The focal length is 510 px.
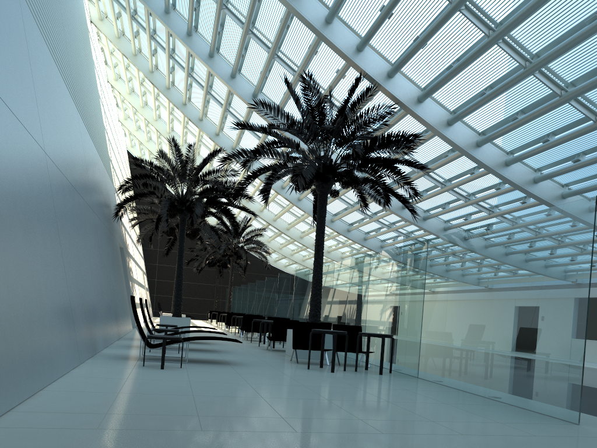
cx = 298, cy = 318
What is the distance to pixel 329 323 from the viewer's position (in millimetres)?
13918

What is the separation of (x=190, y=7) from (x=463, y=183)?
32.3 feet

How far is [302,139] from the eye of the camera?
12.1 meters

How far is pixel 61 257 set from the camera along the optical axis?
774 cm

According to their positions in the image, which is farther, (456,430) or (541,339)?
(541,339)

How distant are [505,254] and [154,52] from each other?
763 inches

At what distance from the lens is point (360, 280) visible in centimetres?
1234

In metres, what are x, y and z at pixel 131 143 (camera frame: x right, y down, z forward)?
(-12.77, -13.36, 38.86)

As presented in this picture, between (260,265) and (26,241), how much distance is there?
122 feet

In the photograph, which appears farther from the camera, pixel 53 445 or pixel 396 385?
pixel 396 385

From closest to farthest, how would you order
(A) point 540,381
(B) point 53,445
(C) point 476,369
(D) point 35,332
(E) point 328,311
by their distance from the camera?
(B) point 53,445 → (D) point 35,332 → (A) point 540,381 → (C) point 476,369 → (E) point 328,311

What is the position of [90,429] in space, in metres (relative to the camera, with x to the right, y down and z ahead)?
(-1.65, 0.88, 4.04)

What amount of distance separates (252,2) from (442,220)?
10462 millimetres

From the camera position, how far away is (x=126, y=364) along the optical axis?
841cm

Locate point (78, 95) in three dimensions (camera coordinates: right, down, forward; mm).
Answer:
(-5754, -5849, 13324)

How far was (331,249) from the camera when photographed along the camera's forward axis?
30.4m

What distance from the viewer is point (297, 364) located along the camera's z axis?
1057 centimetres

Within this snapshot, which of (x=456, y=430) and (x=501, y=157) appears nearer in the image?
(x=456, y=430)

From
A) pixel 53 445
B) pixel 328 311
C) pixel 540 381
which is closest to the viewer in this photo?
pixel 53 445

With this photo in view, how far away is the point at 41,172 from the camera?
723 centimetres

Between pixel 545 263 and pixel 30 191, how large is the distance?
663 cm

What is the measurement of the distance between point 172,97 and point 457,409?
21.3 m

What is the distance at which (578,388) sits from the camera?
5.90 meters
